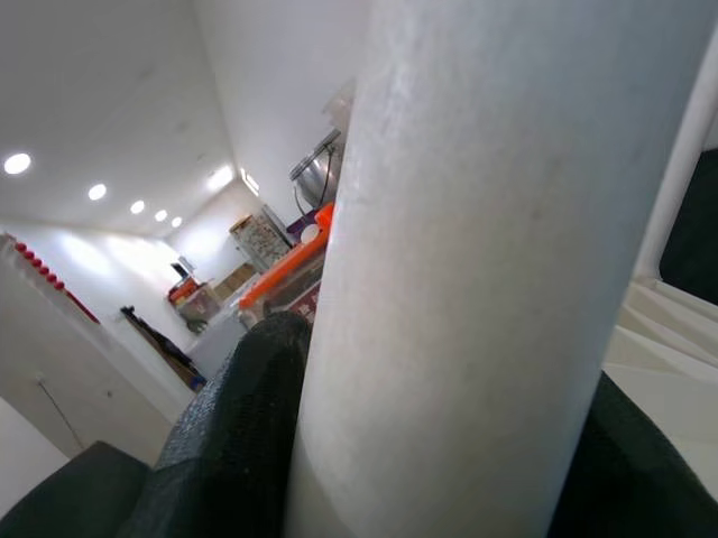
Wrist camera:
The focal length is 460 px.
**how far is it the spot at (693, 74) to the spot at (495, 457)
(in cm)**
5.3 centimetres

**Guess how far the spot at (148, 478) is from the lens. (in cm)**
5.9 centimetres

**Estimate how far from the lens the spot at (288, 350) is. (in cm)**
7.4 centimetres

